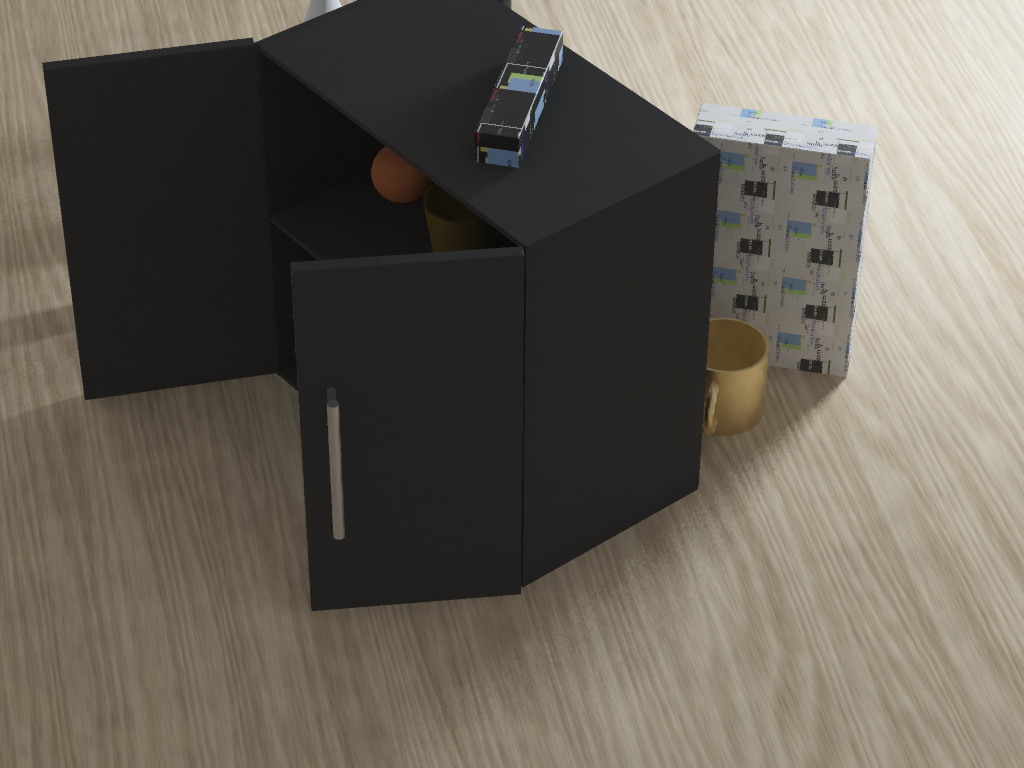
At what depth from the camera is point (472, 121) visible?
99.54 inches

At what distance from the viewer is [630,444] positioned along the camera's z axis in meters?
2.640

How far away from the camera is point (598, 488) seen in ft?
8.672

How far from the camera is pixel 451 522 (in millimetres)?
2565

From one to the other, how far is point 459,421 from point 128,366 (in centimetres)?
50.1

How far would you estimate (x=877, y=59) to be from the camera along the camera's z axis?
11.032 feet

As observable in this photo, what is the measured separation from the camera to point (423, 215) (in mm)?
2758

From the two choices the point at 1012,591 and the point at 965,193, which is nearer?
the point at 1012,591

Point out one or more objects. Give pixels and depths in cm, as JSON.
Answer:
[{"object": "box", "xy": [518, 97], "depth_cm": 249.8}]

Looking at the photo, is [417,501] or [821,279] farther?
[821,279]

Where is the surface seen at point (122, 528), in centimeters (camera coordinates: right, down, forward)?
(-38.7, 14.3, 270.9)

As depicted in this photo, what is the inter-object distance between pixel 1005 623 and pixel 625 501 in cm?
38.5

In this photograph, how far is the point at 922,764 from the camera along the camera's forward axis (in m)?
2.475

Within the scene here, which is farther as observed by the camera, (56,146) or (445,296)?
(56,146)

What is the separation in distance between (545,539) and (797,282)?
417 millimetres

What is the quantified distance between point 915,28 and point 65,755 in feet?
4.999

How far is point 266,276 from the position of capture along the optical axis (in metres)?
2.806

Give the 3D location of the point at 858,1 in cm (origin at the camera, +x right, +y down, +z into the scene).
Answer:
(44.0, -48.5, 346.5)
